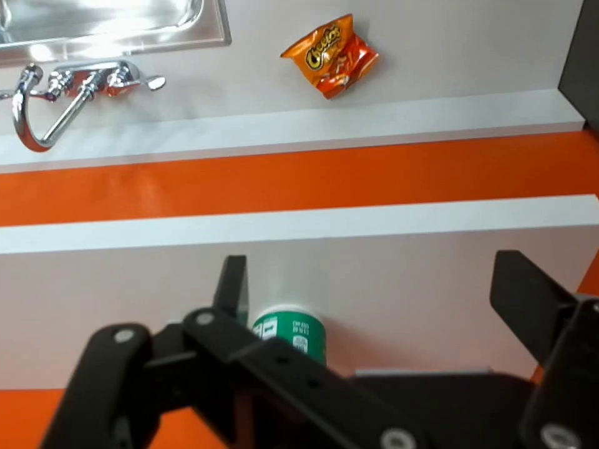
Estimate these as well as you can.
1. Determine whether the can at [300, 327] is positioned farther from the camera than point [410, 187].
no
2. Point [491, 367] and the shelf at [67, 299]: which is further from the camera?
point [491, 367]
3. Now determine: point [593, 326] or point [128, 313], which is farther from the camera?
point [128, 313]
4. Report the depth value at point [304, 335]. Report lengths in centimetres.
approx. 31.9 cm
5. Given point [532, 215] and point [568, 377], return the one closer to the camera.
point [568, 377]
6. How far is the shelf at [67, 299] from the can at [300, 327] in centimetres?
approx. 17.5 cm
